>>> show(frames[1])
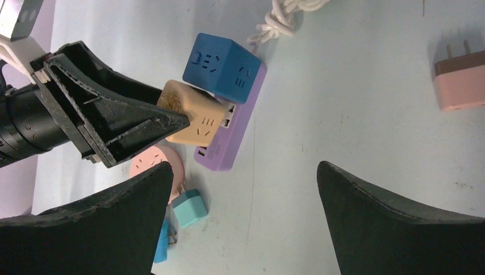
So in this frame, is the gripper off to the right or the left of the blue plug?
right
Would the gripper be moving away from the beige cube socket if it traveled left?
no
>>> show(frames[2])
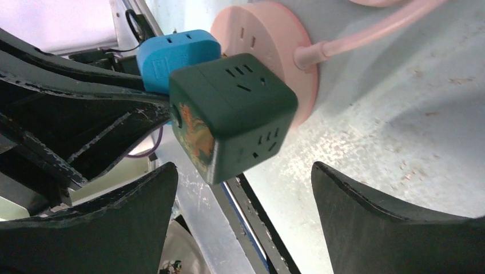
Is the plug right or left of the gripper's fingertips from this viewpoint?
left
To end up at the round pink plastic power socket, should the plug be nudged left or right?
right
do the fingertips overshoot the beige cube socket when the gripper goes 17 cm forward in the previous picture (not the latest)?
yes
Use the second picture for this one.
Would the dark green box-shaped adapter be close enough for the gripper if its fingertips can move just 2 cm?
no
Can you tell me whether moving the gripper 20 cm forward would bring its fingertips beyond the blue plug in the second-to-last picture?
yes
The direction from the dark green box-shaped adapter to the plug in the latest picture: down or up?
up
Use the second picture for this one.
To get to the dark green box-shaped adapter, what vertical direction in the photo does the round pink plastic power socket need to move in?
down
